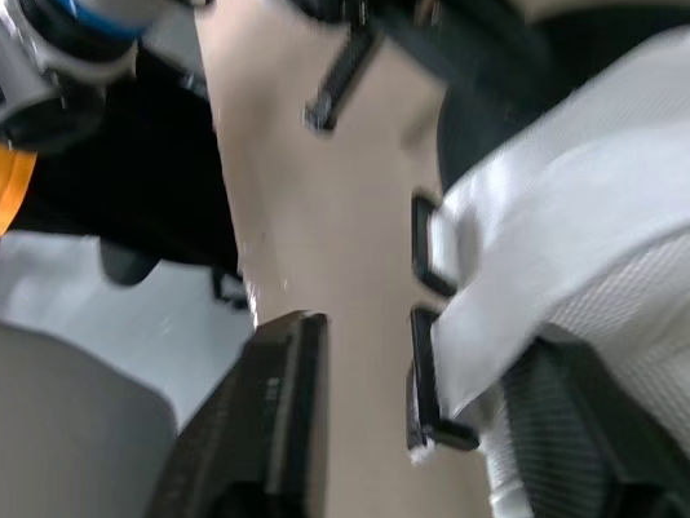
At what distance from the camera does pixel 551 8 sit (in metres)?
0.179

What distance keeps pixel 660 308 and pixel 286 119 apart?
22.5cm

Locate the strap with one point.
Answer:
[593, 234]

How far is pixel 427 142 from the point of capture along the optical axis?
0.675 ft

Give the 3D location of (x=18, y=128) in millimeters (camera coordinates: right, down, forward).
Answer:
(-178, -71, 282)

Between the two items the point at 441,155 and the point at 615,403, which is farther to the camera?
the point at 441,155

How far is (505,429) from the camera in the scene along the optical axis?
3.42 inches

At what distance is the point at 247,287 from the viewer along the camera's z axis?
271mm

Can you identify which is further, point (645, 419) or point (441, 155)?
point (441, 155)

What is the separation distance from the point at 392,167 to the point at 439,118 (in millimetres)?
33

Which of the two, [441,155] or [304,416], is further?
[441,155]

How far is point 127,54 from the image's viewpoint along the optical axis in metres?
0.274

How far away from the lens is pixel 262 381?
68 millimetres

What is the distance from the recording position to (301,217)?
0.251 meters

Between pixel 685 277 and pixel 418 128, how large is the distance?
14.3cm

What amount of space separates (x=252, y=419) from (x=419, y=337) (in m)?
0.044

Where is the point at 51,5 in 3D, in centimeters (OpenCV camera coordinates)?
(-13.6, -11.7, 24.1)

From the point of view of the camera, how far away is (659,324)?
0.270 ft
